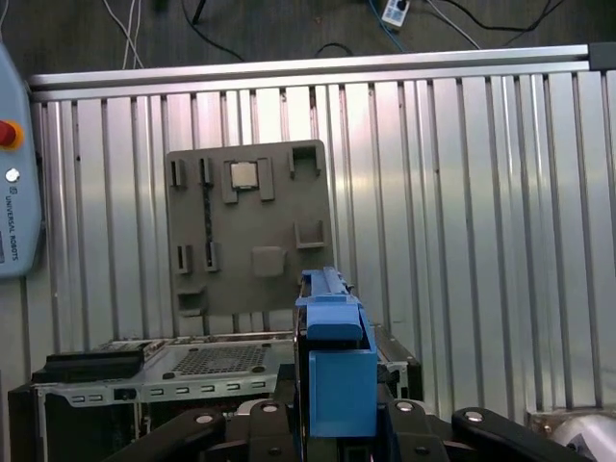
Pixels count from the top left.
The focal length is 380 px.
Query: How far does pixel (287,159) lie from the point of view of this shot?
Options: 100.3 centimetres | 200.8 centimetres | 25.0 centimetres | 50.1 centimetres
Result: 50.1 centimetres
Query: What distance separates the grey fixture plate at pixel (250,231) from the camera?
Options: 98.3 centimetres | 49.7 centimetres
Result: 49.7 centimetres
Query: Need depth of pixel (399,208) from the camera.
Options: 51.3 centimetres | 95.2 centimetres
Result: 51.3 centimetres
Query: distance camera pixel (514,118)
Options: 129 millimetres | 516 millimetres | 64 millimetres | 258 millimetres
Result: 516 millimetres
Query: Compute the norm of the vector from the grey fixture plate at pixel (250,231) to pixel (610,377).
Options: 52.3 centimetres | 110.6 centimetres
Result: 52.3 centimetres
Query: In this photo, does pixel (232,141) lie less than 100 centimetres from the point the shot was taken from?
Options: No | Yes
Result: Yes
